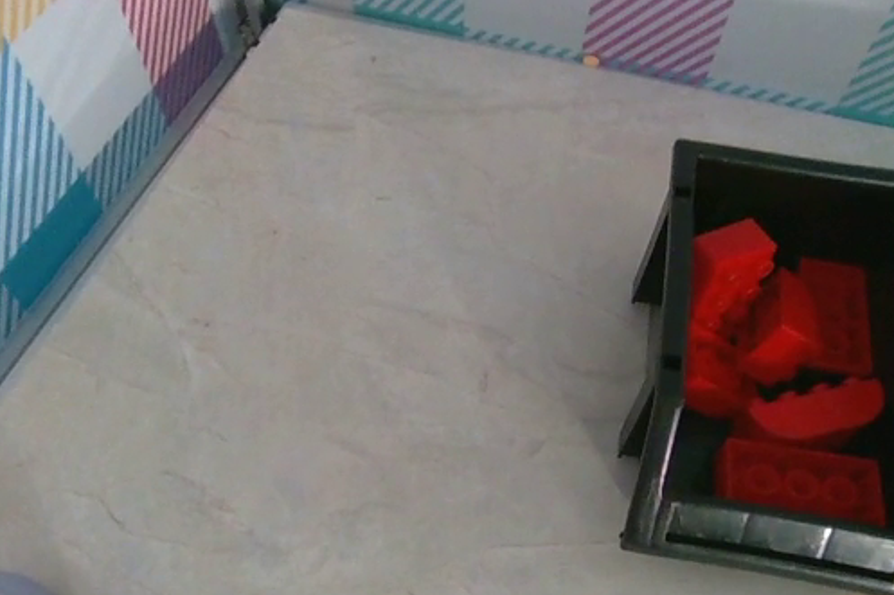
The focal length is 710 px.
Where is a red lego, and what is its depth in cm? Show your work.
Pixel: (790, 479)
Endpoints: (716, 467), (881, 493)
Size in the image = √((881 − 716)² + (493 − 467)²) = 167 px
Actual size ≈ 6.8 cm
Depth = focal length × actual size ÷ size in the image = 710 × 6.8 ÷ 167 = 28.9 cm
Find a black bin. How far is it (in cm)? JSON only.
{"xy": [882, 222], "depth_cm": 32.5}
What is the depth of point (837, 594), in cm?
29.8
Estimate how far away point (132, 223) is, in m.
0.401
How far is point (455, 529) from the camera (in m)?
0.312
